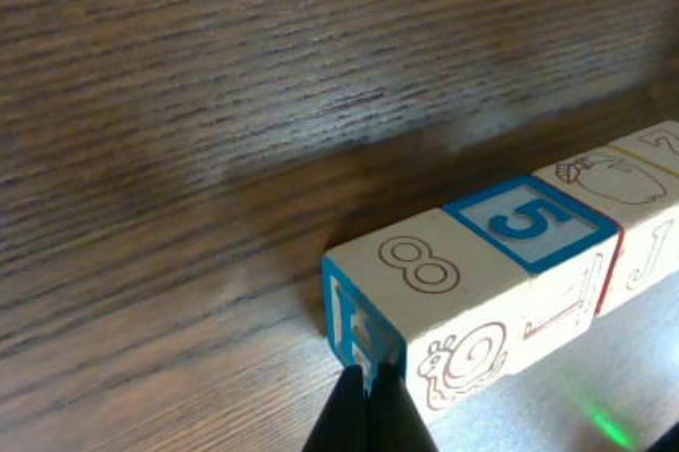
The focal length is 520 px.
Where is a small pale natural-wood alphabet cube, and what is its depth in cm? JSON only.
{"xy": [617, 184], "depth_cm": 12.9}
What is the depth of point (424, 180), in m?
0.116
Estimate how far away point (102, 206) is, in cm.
8.0
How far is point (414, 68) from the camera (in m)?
0.100
